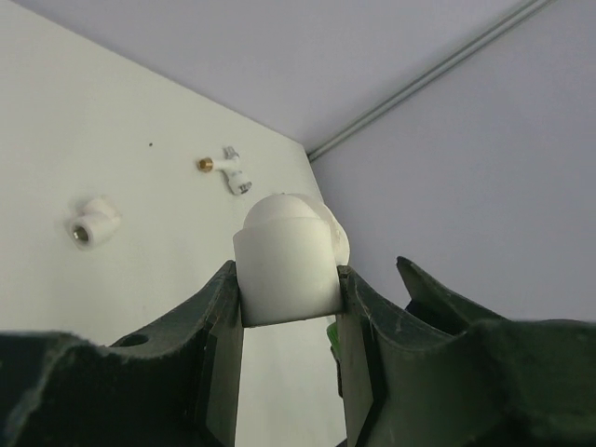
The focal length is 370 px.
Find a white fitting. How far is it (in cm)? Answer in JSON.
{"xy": [96, 225], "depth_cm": 39.9}
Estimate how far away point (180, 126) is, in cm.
64.7
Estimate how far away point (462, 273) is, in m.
0.823
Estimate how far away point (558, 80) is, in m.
0.760
